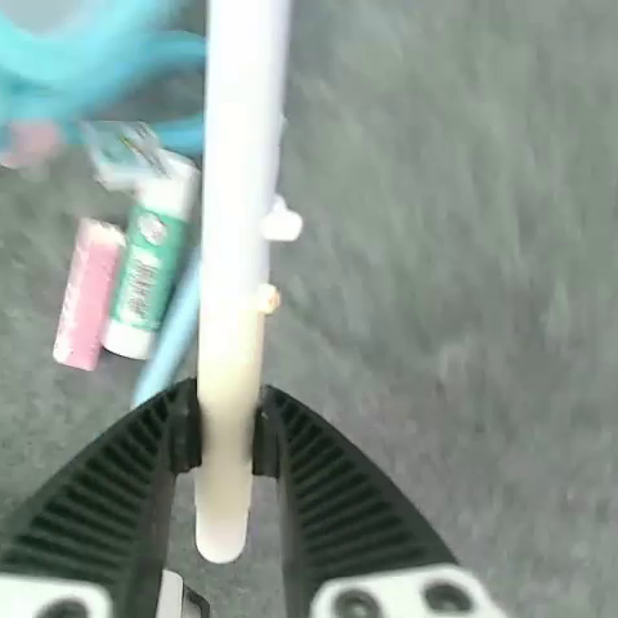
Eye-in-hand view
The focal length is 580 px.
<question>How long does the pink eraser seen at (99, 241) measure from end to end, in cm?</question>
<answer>5.9 cm</answer>
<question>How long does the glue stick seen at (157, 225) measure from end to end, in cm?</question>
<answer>8.5 cm</answer>
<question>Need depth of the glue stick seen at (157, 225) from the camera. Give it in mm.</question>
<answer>229 mm</answer>
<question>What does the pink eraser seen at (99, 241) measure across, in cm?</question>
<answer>1.7 cm</answer>
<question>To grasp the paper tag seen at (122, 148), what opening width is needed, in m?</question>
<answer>0.028 m</answer>
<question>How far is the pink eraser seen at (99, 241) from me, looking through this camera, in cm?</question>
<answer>22.9 cm</answer>
